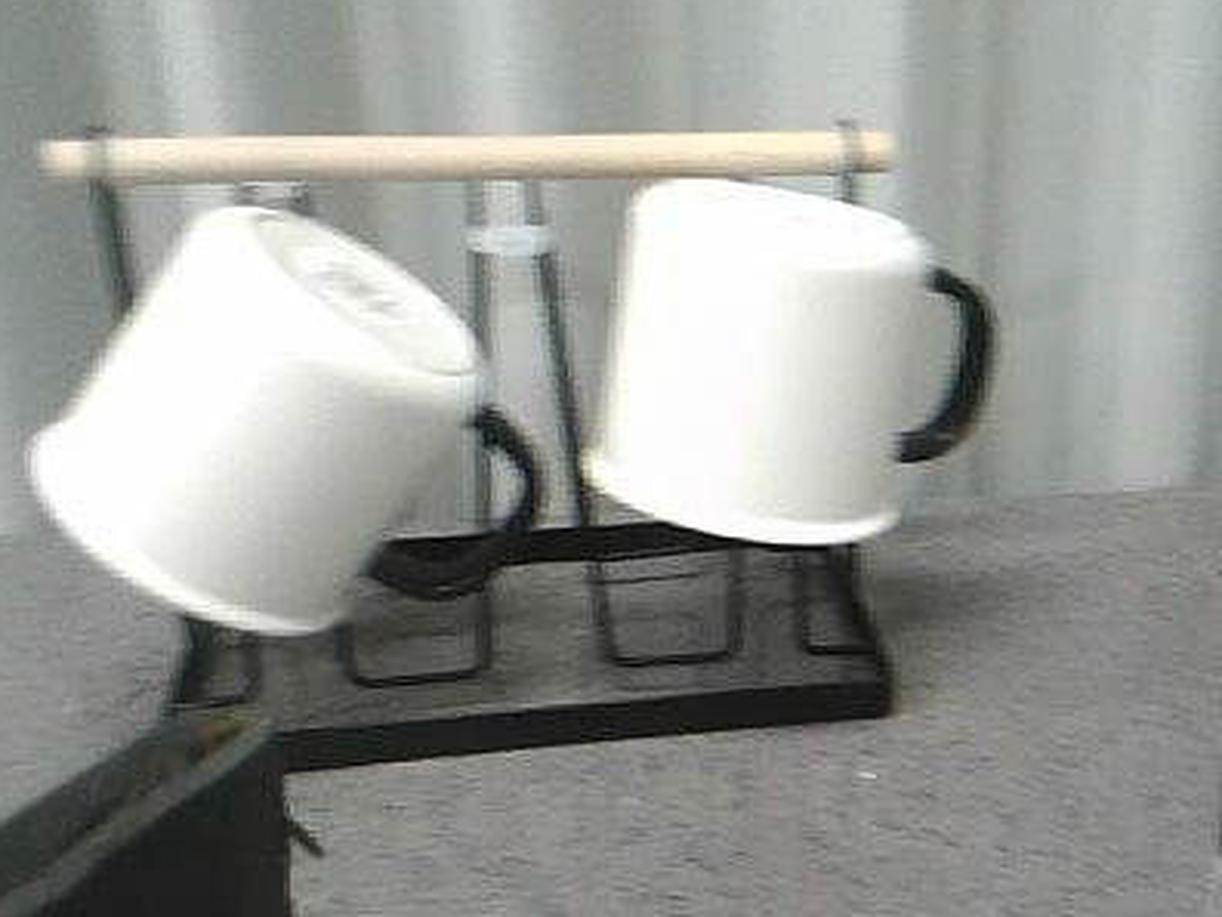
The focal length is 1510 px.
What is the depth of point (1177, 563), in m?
0.612
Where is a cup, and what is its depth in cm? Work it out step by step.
Position in the image: (760, 347)
Opposite edges: (764, 543), (824, 199)
Apparent size = sqrt((824 - 764)^2 + (543 - 199)^2) = 349 px
True size: about 9.9 cm
Distance = focal length * true size / apparent size = 1510 * 9.9 / 349 = 42.8 cm
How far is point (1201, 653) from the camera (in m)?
0.544
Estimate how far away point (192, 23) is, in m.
0.549
